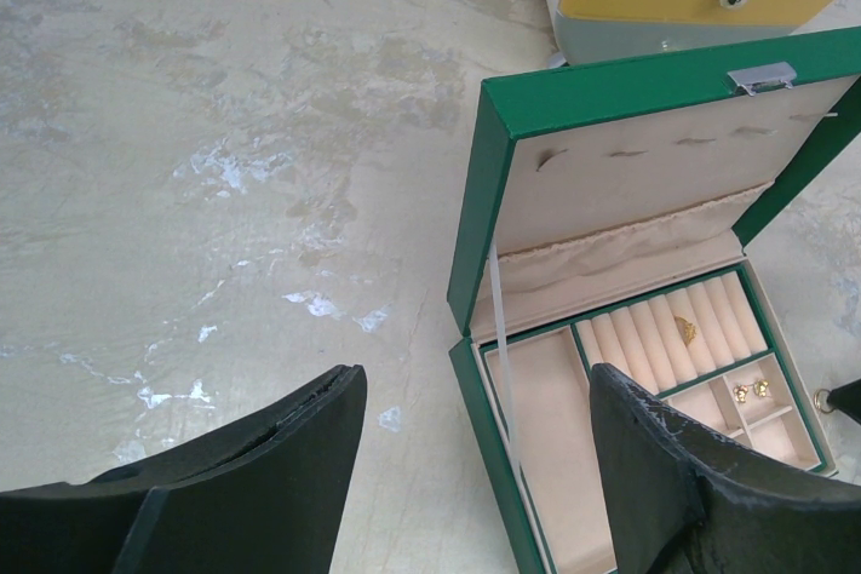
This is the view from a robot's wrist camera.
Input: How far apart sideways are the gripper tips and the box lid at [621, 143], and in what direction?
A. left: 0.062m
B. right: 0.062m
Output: B
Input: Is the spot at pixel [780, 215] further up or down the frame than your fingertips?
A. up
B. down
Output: A
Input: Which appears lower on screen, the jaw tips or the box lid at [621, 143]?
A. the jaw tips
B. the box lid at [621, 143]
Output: A
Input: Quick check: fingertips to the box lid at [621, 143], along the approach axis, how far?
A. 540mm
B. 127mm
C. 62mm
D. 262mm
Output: B
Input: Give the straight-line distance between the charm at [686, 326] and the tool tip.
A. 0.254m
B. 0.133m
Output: A
